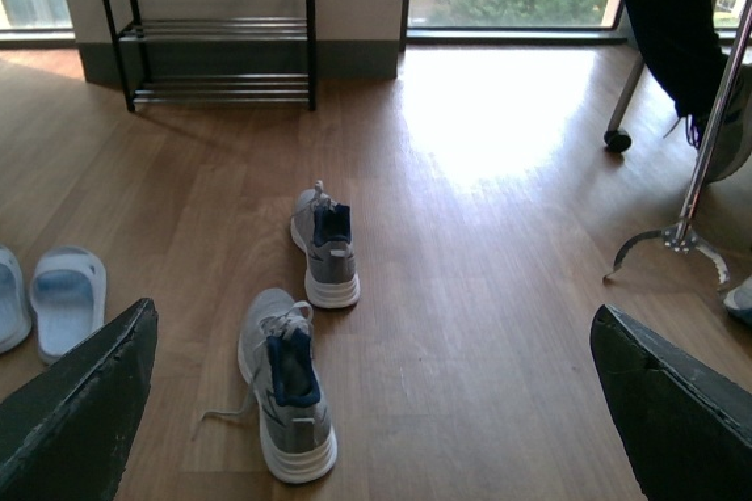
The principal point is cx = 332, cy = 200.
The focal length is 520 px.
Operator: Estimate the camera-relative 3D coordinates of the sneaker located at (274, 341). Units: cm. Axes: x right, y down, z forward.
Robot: (-5.9, 14.6, 54.1)
